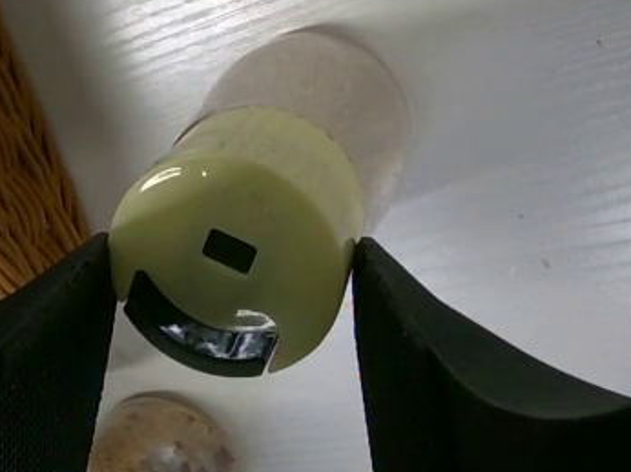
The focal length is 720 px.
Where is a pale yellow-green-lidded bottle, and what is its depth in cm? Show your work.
Location: (232, 241)
Edge pixels: (170, 153), (354, 245)
Size in the image = sqrt((354 - 170)^2 + (245 - 153)^2) = 206 px
Actual size ≈ 3.9 cm
Distance from the camera = focal length * actual size / size in the image = 720 * 3.9 / 206 = 13.6 cm
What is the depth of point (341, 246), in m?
0.133
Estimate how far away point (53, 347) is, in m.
0.105
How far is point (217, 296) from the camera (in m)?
0.135
